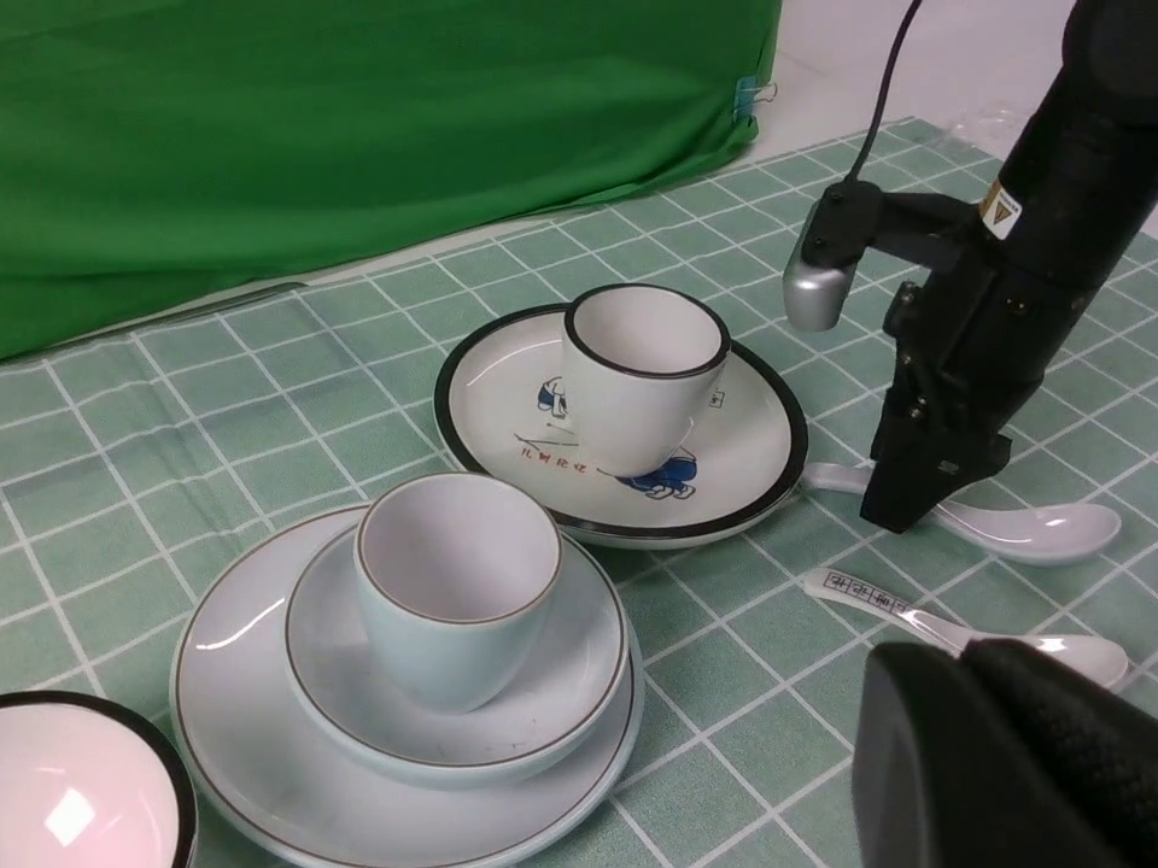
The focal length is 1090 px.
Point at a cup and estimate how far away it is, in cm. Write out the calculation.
Pixel: (456, 544)
Edges: (458, 473), (458, 713)
Size in pixels = 713 - 473 = 240 px
True size: about 8.9 cm
Distance = focal length * true size / size in pixels = 1090 * 8.9 / 240 = 40.4 cm
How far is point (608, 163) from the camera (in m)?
0.77
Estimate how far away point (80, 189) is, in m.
0.56
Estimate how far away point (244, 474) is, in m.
0.52
